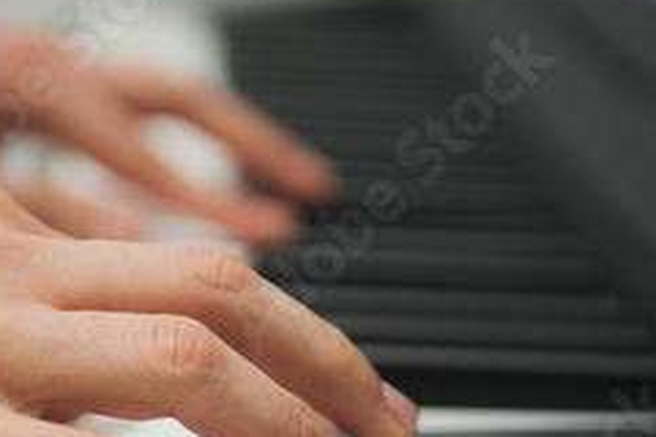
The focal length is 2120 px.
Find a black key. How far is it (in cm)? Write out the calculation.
Location: (460, 304)
Opposite edges: (277, 282), (632, 309)
Size in the image = √((632 − 277)² + (309 − 282)²) = 356 px
Real size ≈ 8.6 cm
Depth = focal length × real size ÷ size in the image = 2120 × 8.6 ÷ 356 = 51.2 cm
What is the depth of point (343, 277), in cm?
53.0
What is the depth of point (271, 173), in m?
0.59
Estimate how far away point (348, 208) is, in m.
0.57
